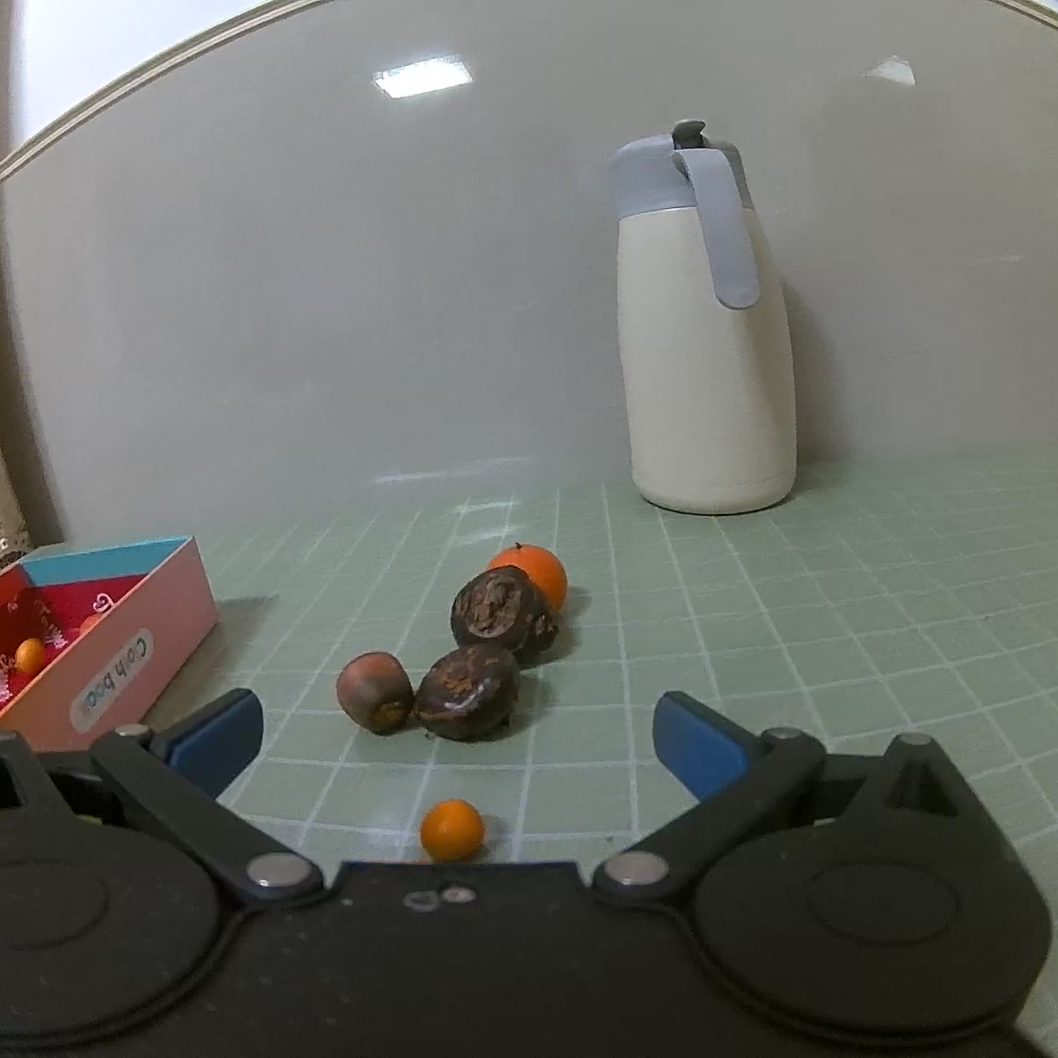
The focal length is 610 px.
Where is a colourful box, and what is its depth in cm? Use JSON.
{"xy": [150, 596], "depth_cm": 28.1}
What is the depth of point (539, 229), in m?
0.451
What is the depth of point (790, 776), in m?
0.072
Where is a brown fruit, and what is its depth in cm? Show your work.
Location: (373, 688)
Opposite edges: (357, 657), (393, 729)
Apparent size = √((393 - 357)² + (729 - 657)²) = 80 px
True size ≈ 3.1 cm
Depth = focal length · true size / apparent size = 610 · 3.1 / 80 = 23.6 cm
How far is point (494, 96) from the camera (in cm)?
41.1
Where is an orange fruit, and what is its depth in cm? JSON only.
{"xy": [454, 824], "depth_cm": 16.1}
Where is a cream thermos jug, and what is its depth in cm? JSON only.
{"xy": [702, 313], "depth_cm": 33.1}
